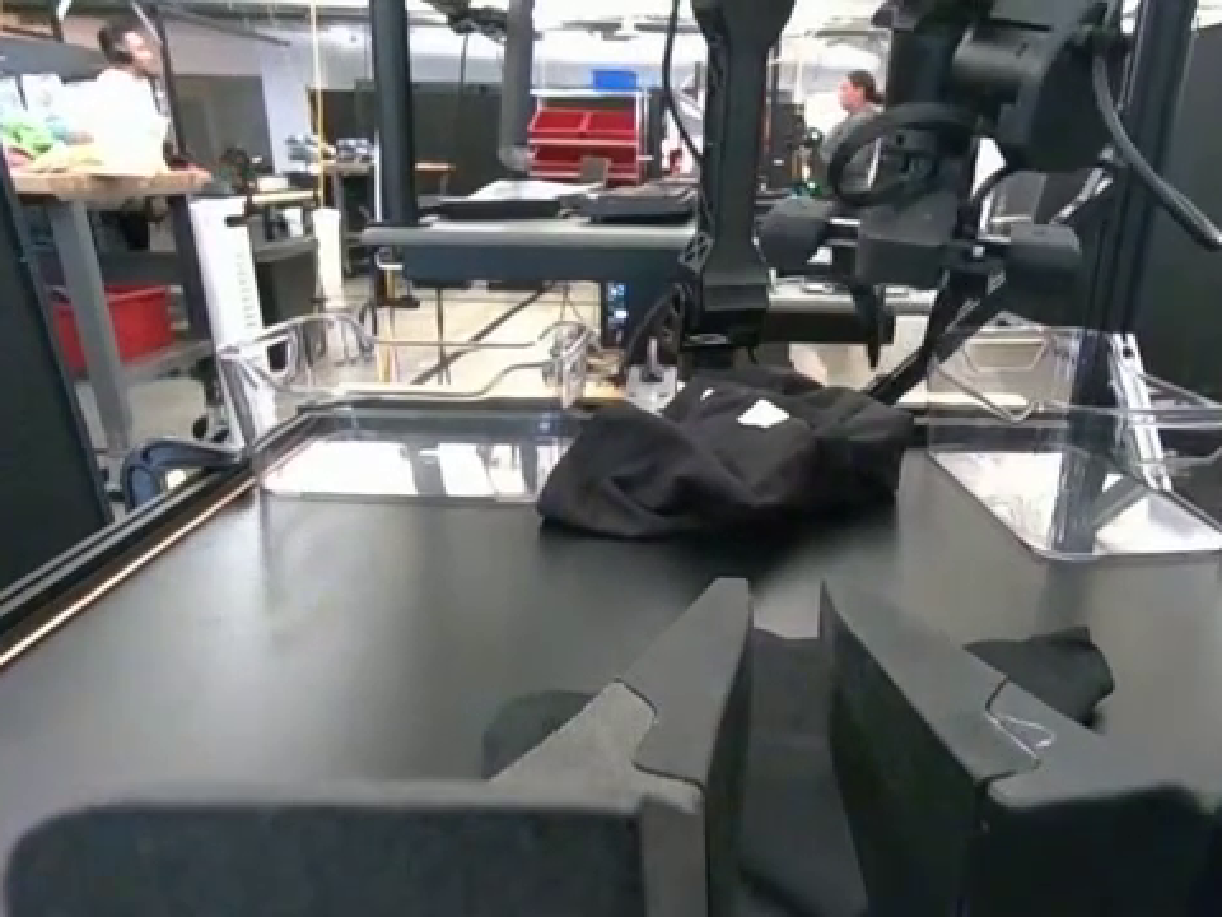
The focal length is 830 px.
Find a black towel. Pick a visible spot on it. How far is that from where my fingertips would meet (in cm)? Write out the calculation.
Where the fingertips would meet: at (788, 615), depth ≈ 11.0 cm
Black towel: at (770, 449), depth ≈ 57.6 cm
Ahead = object depth − fingertip depth = 57.6 − 11.0 = 46.6 cm
Right of the fingertips ≈ 3.0 cm
Down from the fingertips ≈ -3.4 cm
Straight-line distance = √(ahead² + right² + down²) = √(46.6² + 3.0² + (-3.4)²) = 46.8 cm
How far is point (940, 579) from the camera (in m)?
0.531
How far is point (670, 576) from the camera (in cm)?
53.1
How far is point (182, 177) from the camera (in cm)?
289.5
